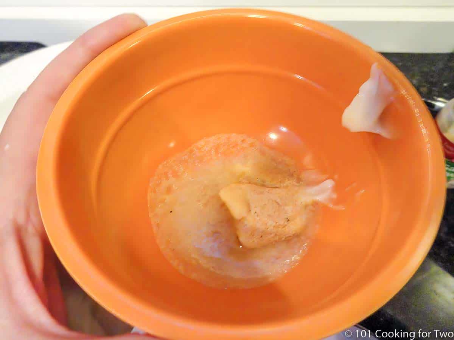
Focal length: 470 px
(1) Along the viewing direction, how far away is the pale butter chunk @ (272, 210) (millimetres)? Reply in plain English.
Solution: Looks like 153 mm.
(2) From this photo, how wide is the pale butter chunk @ (272, 210) (millimetres)? Reply in plain English.
Solution: Somewhere near 18 mm.
(3) The length of the pale butter chunk @ (272, 210) is what (millimetres)? Reply in plain English.
Solution: I'd put the pale butter chunk @ (272, 210) at 33 mm.
